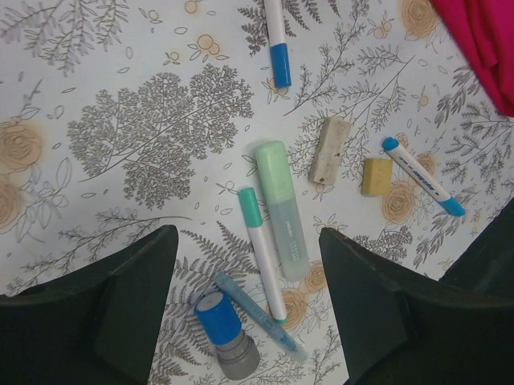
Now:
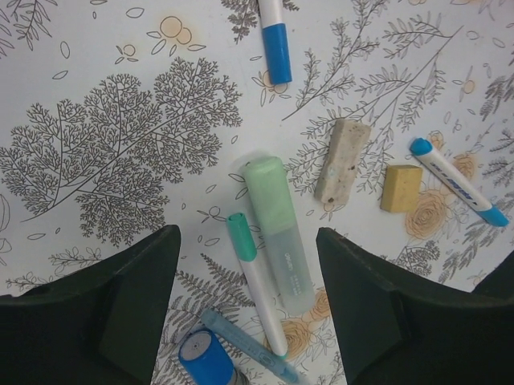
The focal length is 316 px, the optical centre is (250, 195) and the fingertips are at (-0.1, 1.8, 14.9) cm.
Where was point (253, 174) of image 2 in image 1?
[261, 153]
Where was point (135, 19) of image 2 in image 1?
[180, 35]
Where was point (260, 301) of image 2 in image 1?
[264, 266]
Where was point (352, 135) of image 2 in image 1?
[336, 129]
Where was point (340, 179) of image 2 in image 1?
[328, 163]
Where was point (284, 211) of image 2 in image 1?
[285, 185]
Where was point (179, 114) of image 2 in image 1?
[207, 105]
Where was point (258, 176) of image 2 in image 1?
[265, 154]
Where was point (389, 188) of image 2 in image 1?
[367, 175]
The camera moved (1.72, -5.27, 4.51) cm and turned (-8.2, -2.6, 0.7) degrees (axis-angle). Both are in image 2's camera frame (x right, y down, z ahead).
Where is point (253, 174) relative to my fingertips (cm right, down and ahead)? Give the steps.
Match in image 1: (261, 153)
Lens distortion: small
Corrected for the turn = (261, 153) rotated by (8.2, 2.6, -0.7) degrees = (275, 105)
Disparity in y = 105 - 174 = -69 px
Pixels from centre = 105 - 195 = -90 px
Depth = (focal length * move down - pixels from centre * move ahead) / disparity = (316 * (-5.27) - (-90) * 4.51) / (-69) = (-1665.32 - (-405.9)) / (-69) = -1259.42 / (-69) = 18.3 cm
Right of the camera = (x - centre x) * depth / focal length = (253 - 250) * 18.3 / 316 = 0.2 cm
Down from the camera = (y - centre y) * depth / focal length = (174 - 195) * 18.3 / 316 = -1.2 cm
Offset = (right, down, depth) - fingertips = (0.2, -1.2, 18.3) - (-0.1, 1.8, 14.9) = (0.3, -3.0, 3.4) cm
Between the fingers? no
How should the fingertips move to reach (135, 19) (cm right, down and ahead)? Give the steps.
Match in image 1: (180, 35)
Lens distortion: small
Corrected for the turn = (180, 35) rotated by (8.2, 2.6, -0.7) degrees = (187, -24)
Disparity in x = 187 - 135 = 52 px
Pixels from centre = 187 - 250 = -63 px
Depth = (focal length * move right - pixels from centre * move ahead) / disparity = (316 * 1.72 - (-63) * 4.51) / 52 = (543.52 - (-284.13)) / 52 = 827.65 / 52 = 15.9 cm
Right of the camera ≈ -5.9 cm
Down from the camera ≈ -9.0 cm
Offset = (right, down, depth) - fingertips = (-5.9, -9.0, 15.9) - (-0.1, 1.8, 14.9) = (-5.8, -10.8, 1.0) cm
Between the fingers? no
